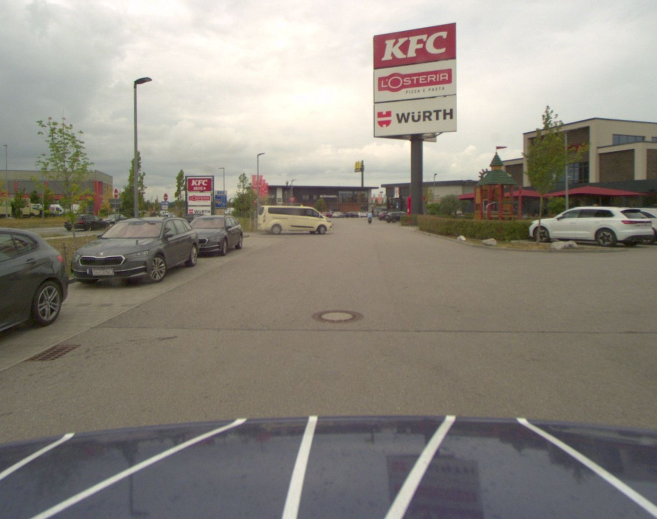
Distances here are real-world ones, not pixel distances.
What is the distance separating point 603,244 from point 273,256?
13622mm

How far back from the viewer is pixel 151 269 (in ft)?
29.0

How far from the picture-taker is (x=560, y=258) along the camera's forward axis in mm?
14435

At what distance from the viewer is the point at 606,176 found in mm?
35023

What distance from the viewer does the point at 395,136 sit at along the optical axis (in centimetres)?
4200

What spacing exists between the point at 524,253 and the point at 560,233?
173 inches

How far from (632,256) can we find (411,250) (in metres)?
7.62

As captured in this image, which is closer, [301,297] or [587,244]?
[301,297]

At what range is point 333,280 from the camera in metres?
9.99

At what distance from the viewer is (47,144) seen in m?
14.7

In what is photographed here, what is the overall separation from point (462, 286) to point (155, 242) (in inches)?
279

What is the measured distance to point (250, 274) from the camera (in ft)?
36.4

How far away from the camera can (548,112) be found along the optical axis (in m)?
16.9

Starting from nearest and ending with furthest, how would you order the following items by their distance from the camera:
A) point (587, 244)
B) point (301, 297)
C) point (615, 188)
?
point (301, 297), point (587, 244), point (615, 188)

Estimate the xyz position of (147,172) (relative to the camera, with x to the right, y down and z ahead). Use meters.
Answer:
(-16.83, -8.03, 36.25)

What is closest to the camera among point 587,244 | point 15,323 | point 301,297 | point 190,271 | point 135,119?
point 15,323

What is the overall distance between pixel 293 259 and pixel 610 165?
109 feet

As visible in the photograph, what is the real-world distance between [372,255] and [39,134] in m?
13.4

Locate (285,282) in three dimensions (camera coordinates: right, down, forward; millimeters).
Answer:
(-1055, 529, 9792)

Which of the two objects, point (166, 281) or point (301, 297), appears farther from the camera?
point (166, 281)

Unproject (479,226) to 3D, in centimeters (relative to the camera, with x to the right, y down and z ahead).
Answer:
(801, -183, 2199)

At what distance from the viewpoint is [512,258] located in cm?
1441

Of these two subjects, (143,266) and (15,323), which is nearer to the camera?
(15,323)
